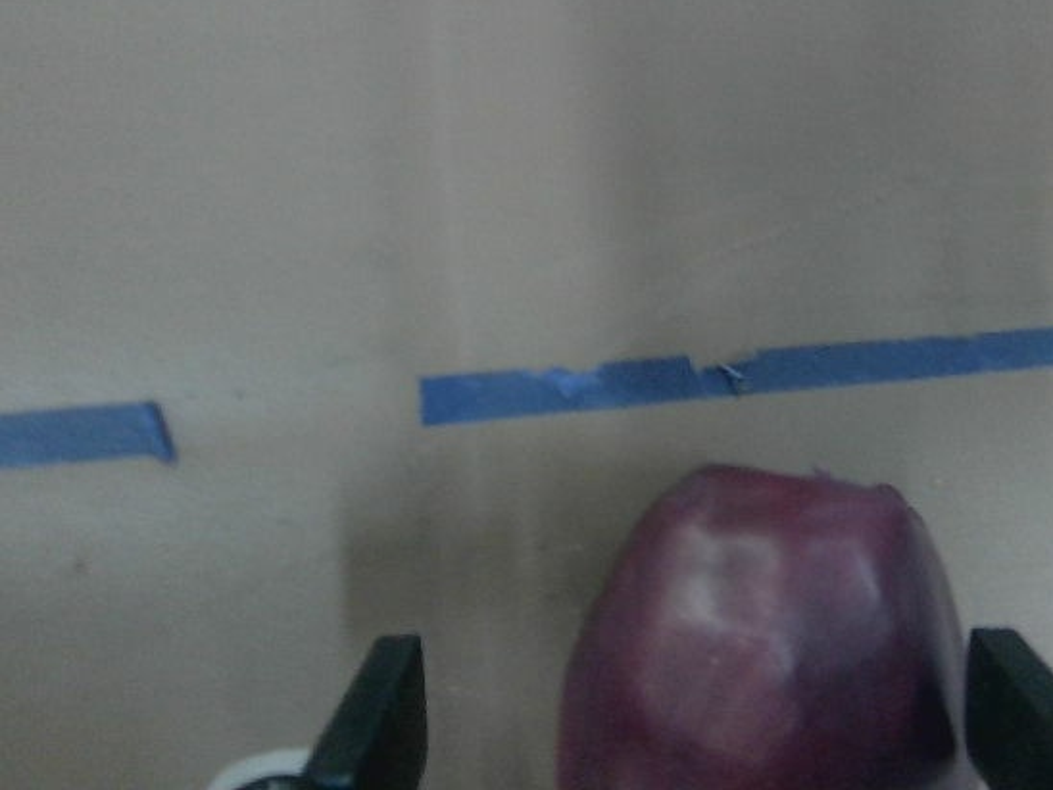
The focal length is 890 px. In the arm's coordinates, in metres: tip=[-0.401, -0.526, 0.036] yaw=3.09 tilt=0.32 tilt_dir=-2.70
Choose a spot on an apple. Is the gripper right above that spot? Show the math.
Apple: at (769, 637)
Going straight down, the gripper lands at: (689, 651)
Gap right in the image ≈ 0.012 m
Gap up in the image ≈ 0.005 m
Image right, in the arm's axes = (cos(yaw), sin(yaw)) = (cos(3.09), sin(3.09)) = (-0.999, 0.052)
Image up, in the arm's axes = (-sin(yaw), cos(yaw)) = (-0.052, -0.999)
Move = gap right × image right + gap up × image up = 0.012 × (-0.999, 0.052) + 0.005 × (-0.052, -0.999) = (-0.012, -0.004) m
Target = tip + move = (-0.401, -0.526) + (-0.012, -0.004) = (-0.413, -0.530) m
Distance to move = √((-0.012)² + (-0.004)²) = 0.013 m
Lined up (within 0.02 m)? 0.013 < 0.02, so yes
